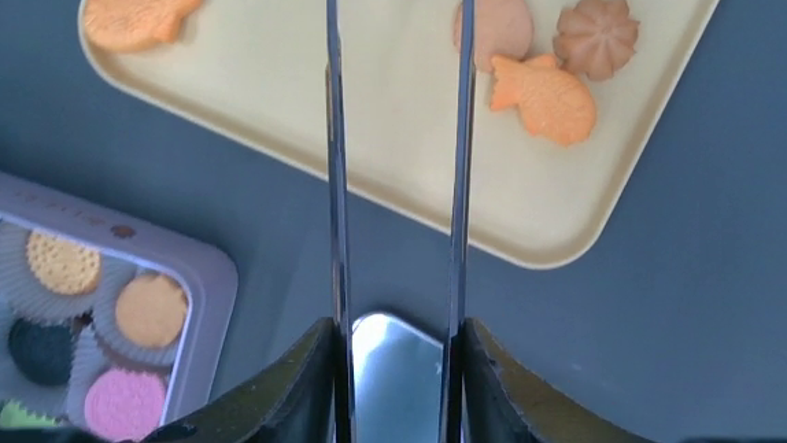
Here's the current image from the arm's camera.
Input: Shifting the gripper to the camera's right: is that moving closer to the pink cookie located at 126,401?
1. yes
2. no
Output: 2
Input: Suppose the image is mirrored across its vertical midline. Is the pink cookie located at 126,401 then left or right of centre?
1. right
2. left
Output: 1
